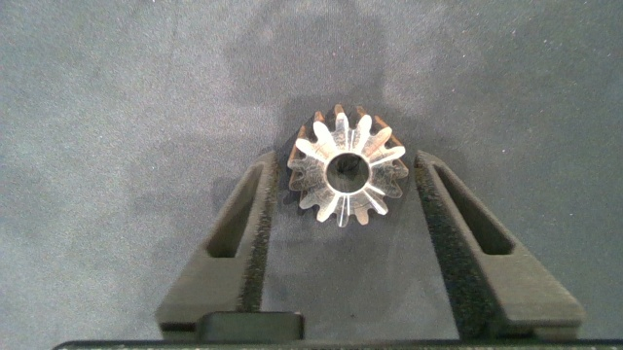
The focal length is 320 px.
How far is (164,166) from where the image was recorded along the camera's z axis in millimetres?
137

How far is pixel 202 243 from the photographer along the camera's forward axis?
80mm

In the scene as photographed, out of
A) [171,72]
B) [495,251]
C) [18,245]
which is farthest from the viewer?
[18,245]

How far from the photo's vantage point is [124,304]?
163 mm

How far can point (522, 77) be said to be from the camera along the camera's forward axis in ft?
0.397

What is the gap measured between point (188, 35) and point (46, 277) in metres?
0.142

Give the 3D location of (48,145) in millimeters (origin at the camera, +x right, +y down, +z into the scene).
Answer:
(-115, -13, 135)

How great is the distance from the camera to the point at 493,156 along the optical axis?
132 millimetres

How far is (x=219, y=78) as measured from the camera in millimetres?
124

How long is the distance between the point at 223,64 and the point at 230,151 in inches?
1.37

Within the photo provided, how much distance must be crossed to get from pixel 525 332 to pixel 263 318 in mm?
52

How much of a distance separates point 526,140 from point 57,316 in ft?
0.799

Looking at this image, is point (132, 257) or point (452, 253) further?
point (132, 257)

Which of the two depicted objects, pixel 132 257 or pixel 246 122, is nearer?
pixel 246 122

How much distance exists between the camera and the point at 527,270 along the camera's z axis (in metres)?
0.071

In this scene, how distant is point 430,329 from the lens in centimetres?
16.4

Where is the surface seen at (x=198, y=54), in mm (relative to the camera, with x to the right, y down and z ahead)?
(-45, -46, 121)

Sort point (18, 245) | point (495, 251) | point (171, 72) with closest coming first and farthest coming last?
point (495, 251) → point (171, 72) → point (18, 245)

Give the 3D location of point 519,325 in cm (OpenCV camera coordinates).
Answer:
(4.0, 3.0, 6.2)

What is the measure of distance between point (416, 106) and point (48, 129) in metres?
0.154

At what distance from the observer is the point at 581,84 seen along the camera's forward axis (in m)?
0.121

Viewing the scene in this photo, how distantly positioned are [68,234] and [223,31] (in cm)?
12.1

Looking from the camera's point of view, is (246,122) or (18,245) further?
(18,245)
